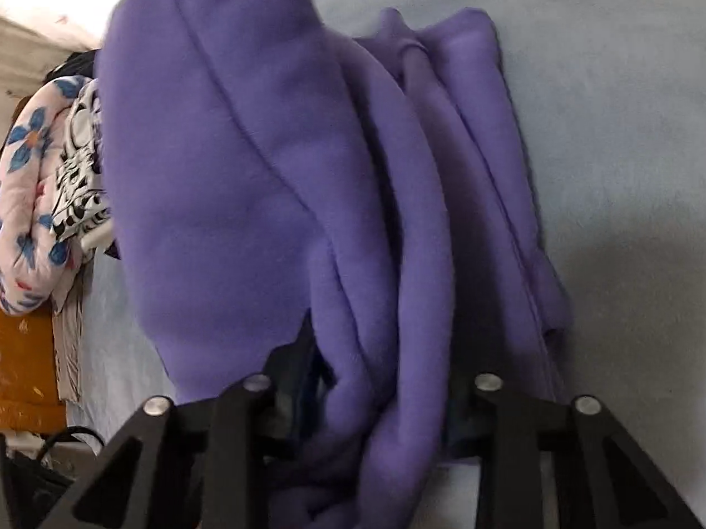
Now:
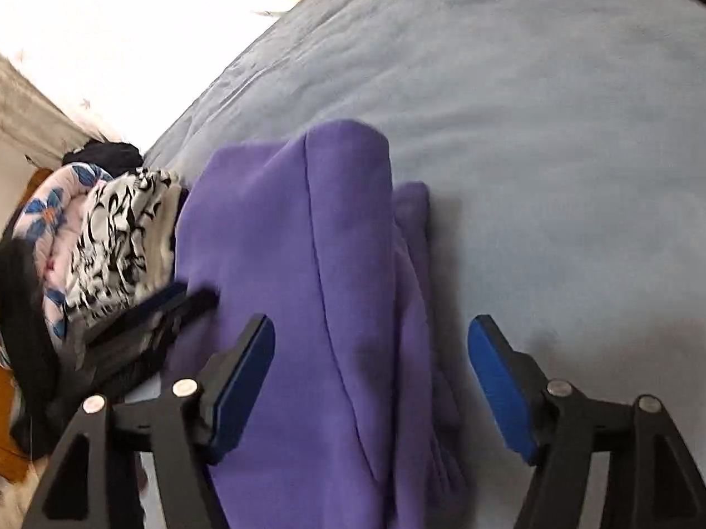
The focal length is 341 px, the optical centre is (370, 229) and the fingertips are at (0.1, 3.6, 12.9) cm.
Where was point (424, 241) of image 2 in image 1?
[499, 80]
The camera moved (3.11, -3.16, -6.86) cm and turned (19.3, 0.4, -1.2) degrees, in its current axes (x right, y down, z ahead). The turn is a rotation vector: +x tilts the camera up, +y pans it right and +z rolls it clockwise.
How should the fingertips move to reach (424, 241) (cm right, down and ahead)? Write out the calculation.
Same point in image 1: (499, 80)
Lens distortion: too large to triangulate
Depth by eye ≈ 23.9 cm
Right of the camera = (x - centre x) · depth / focal length = (424 - 370) · 23.9 / 341 = 3.8 cm
Down from the camera = (y - centre y) · depth / focal length = (241 - 229) · 23.9 / 341 = 0.8 cm
Offset = (right, down, depth) - fingertips = (3.8, 0.8, 23.9) - (0.1, 3.6, 12.9) = (3.7, -2.8, 11.0) cm
Between the fingers? no
